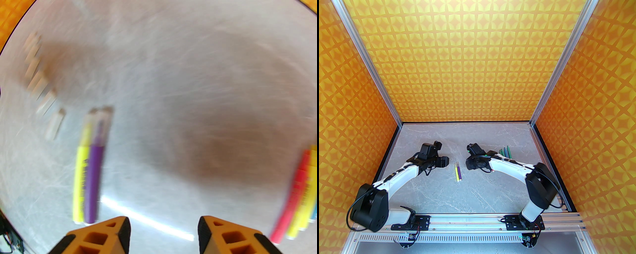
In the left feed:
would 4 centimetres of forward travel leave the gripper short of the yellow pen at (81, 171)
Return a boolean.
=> True
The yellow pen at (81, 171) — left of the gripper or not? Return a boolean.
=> True
